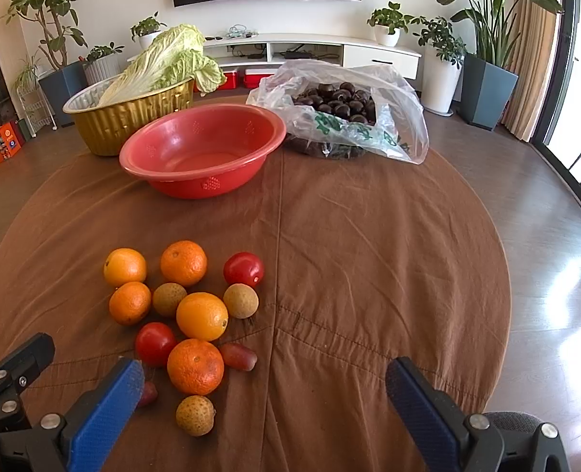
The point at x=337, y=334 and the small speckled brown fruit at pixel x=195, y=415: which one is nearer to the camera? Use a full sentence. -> Of the point at x=337, y=334 and the small speckled brown fruit at pixel x=195, y=415, nearest the camera position is the small speckled brown fruit at pixel x=195, y=415.
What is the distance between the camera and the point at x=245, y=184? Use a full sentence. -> In this image, the depth of the point at x=245, y=184 is roughly 33.7 cm.
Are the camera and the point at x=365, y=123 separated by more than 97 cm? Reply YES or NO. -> NO
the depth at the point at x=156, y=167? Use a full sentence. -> Along the camera's viewing axis, the point at x=156, y=167 is 34.6 cm out.
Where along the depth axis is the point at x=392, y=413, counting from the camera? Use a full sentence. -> In camera coordinates, the point at x=392, y=413 has a depth of 16.3 cm.
